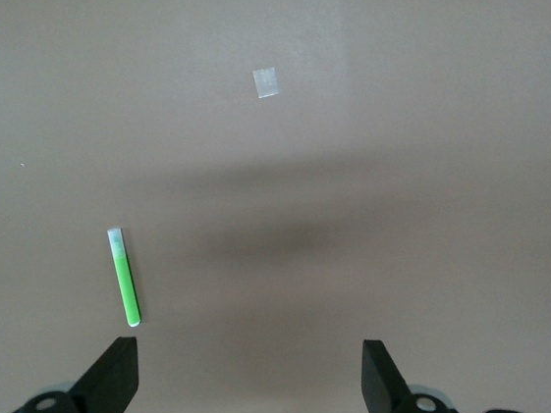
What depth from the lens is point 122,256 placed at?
0.47 meters

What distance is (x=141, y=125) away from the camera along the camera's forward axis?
43.4cm

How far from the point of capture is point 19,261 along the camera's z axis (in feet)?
1.57

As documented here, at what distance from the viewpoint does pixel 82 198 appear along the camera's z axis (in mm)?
456

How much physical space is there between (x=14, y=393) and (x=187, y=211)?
369mm

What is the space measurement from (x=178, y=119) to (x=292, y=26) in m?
0.16

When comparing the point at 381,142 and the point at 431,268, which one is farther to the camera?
the point at 431,268

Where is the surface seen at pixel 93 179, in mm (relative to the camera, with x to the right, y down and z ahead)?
(-216, -33, 450)

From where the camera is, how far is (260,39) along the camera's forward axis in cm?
41.0

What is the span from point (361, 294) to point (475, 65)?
0.30 meters

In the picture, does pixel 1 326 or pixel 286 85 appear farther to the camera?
pixel 1 326

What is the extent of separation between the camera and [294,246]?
47.2cm

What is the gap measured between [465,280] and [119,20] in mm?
511

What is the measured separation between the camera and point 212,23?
1.332ft

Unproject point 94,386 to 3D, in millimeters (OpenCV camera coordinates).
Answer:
(-55, 55, 115)

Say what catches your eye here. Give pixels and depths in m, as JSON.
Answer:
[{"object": "green pen", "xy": [124, 279], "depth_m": 0.479}]

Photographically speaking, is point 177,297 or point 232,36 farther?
point 177,297

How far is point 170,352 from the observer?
0.51 meters
